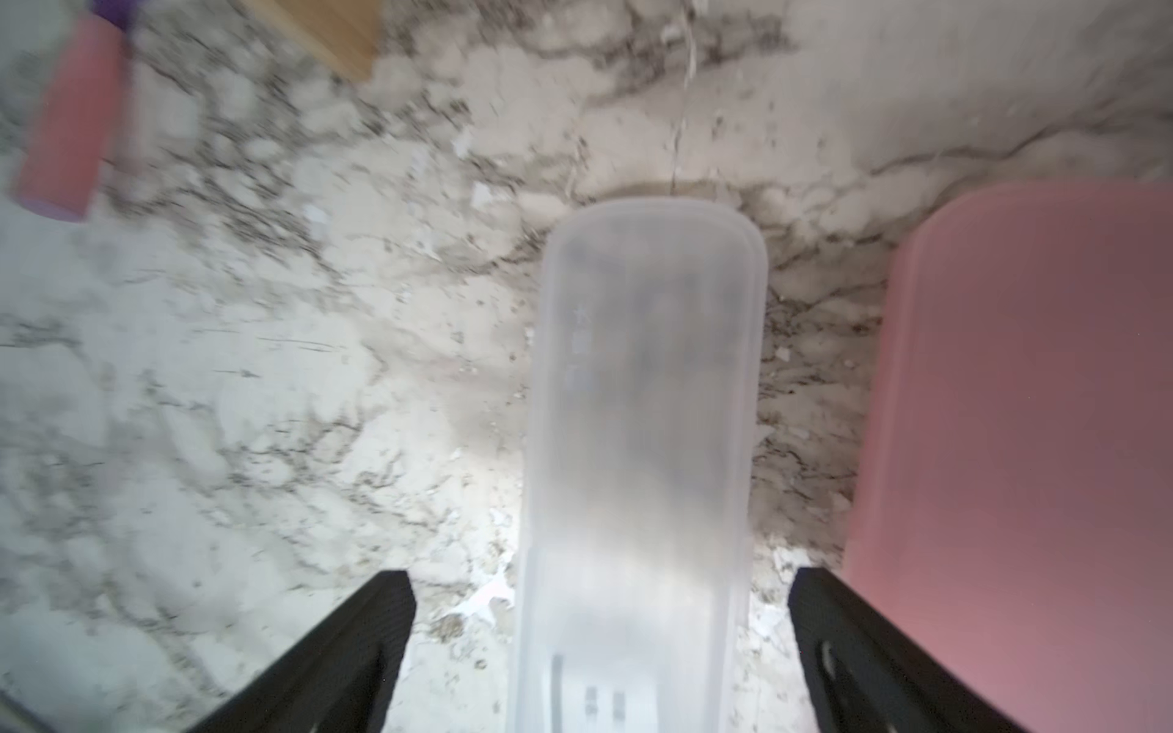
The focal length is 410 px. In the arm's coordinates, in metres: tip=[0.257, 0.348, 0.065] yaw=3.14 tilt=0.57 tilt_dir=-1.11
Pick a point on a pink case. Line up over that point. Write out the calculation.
Pink case: at (1012, 536)
Going straight down, the gripper lands at: (634, 518)
Error right in the image ~ 0.112 m
Error up in the image ~ 0.005 m (measured in the arm's xy plane; from this camera angle, the point appears below the landing spot)
Image right, in the arm's axes = (cos(yaw), sin(yaw)) = (cos(3.14), sin(3.14)) = (-1.000, 0.002)
Image up, in the arm's axes = (-sin(yaw), cos(yaw)) = (-0.002, -1.000)
Move = error right * image right + error up * image up = 0.112 * (-1.000, 0.002) + 0.005 * (-0.002, -1.000) = (-0.112, -0.005) m
Target = tip + move = (0.257, 0.348) + (-0.112, -0.005) = (0.145, 0.343) m
Distance to move = sqrt((-0.112)**2 + (-0.005)**2) = 0.112 m
Lined up before moving (within 0.02 m)? 0.112 >= 0.02, so no
